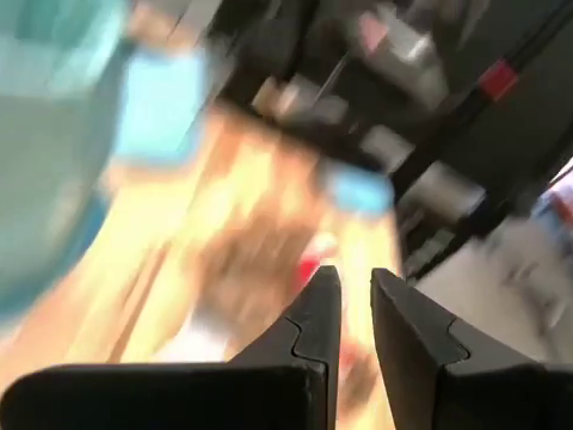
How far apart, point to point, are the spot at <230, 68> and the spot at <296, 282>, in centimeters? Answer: 45.5 cm
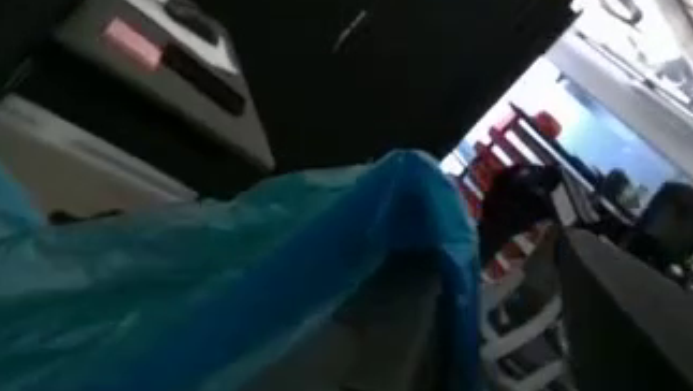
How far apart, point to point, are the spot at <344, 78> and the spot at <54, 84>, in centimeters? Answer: 170.1 cm
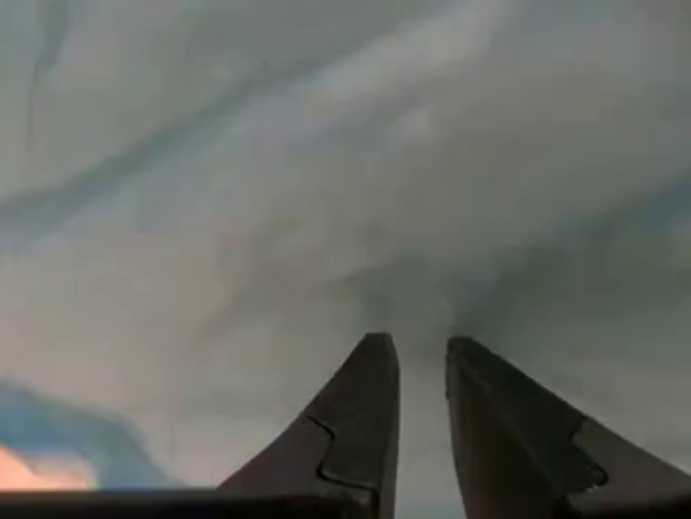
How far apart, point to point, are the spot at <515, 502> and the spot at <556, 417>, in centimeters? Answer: 1.1 cm
